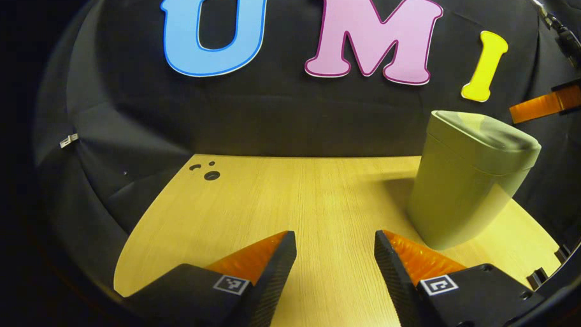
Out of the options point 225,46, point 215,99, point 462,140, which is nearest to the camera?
point 462,140

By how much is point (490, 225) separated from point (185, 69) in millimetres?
917

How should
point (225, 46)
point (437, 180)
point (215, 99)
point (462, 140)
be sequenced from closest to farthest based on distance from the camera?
point (462, 140) < point (437, 180) < point (225, 46) < point (215, 99)

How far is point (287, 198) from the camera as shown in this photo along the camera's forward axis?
52.3 cm

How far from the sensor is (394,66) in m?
0.386

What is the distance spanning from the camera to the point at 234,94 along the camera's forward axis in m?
0.487

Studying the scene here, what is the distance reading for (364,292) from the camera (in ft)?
0.914

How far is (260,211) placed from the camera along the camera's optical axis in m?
0.484

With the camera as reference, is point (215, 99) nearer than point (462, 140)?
No

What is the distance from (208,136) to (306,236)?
17.31 inches

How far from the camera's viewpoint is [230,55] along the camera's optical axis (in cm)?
39.1

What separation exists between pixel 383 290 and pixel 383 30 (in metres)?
0.607

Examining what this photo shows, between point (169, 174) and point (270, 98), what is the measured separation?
0.511 m

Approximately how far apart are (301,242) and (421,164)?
31.5 cm

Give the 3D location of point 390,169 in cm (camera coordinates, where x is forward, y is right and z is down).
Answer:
(60.4, 32.1, 2.7)

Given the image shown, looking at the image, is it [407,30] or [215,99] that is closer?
[407,30]

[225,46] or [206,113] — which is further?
[206,113]

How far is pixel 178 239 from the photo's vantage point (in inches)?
15.52

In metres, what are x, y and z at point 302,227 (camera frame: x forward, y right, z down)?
(0.437, 0.023, 0.162)

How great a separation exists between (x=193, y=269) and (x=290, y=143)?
1.757 feet

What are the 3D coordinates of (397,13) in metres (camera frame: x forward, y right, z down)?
(0.284, 0.217, -0.375)

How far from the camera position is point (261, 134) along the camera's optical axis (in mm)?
588

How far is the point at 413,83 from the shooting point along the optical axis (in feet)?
1.332
